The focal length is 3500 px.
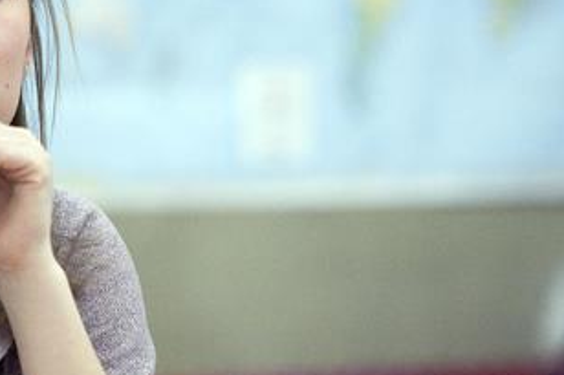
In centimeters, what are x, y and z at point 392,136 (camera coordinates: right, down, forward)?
(27, -12, 849)

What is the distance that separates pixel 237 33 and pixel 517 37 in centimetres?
78

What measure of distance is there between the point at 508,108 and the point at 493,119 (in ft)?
0.16

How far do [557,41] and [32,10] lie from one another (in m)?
5.65

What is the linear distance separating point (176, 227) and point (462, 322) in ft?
2.88

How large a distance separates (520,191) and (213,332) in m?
0.93

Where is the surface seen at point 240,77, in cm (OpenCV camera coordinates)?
(-10, -26, 825)

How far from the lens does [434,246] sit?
8.57 meters

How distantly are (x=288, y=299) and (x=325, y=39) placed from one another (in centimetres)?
63

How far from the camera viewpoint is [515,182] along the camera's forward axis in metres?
8.65

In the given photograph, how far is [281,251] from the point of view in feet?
27.3

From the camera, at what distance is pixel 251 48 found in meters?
8.29

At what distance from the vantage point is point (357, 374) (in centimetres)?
842

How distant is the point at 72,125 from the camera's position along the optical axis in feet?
25.3

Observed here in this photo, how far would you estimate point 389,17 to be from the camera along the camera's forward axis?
8473 mm

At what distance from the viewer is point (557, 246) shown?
8.71 meters

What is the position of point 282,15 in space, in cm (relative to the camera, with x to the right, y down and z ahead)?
(0, -41, 834)

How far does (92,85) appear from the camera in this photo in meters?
7.92
